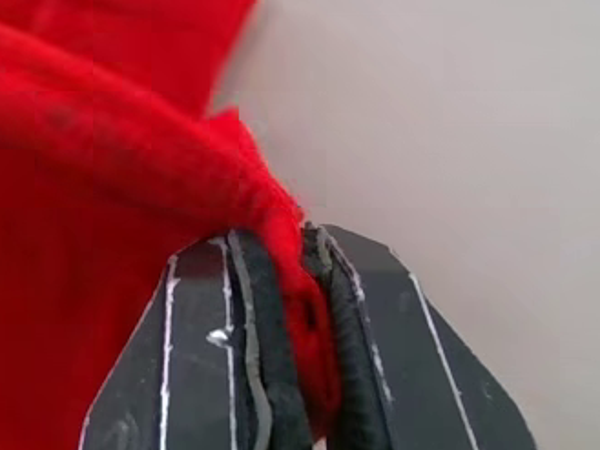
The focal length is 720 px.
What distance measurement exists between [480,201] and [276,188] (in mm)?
69

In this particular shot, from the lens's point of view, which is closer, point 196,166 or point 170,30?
point 196,166

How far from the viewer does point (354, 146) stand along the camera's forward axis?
0.501ft

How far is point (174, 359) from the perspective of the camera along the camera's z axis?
0.07 metres

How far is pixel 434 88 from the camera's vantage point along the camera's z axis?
15.9cm

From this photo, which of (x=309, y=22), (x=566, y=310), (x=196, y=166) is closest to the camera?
(x=196, y=166)

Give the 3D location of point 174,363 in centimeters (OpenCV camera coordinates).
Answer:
(-1.2, 1.3, 6.5)

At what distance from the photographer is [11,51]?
0.11m

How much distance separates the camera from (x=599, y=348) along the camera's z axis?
13.3 cm

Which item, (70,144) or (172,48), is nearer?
(70,144)

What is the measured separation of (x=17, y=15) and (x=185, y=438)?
0.14 meters

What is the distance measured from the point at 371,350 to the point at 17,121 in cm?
6.3

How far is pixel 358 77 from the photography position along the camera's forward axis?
0.16 meters

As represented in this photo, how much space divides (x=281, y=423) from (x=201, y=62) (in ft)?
0.38

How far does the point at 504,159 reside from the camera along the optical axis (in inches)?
5.92

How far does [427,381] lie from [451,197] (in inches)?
3.28

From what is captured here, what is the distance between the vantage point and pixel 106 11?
16.5cm

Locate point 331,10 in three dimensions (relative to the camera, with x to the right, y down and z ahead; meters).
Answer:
(0.007, -0.052, 0.171)

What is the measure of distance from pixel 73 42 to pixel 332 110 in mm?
63

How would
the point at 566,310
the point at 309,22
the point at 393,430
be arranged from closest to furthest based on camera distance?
the point at 393,430
the point at 566,310
the point at 309,22

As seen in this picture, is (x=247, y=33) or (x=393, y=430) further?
(x=247, y=33)

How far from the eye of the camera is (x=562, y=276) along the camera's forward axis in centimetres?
13.9

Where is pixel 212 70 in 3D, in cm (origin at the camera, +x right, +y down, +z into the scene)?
(-2.1, -3.6, 16.3)
